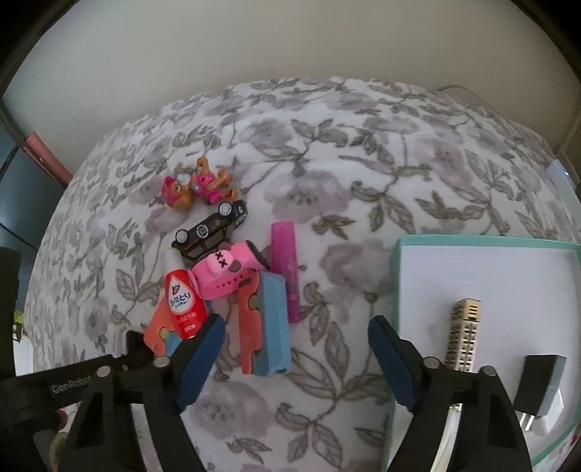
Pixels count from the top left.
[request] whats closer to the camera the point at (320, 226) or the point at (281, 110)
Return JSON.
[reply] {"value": "point at (320, 226)"}
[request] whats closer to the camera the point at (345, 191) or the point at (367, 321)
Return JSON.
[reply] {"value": "point at (367, 321)"}
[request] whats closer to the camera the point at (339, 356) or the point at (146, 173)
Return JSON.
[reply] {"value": "point at (339, 356)"}
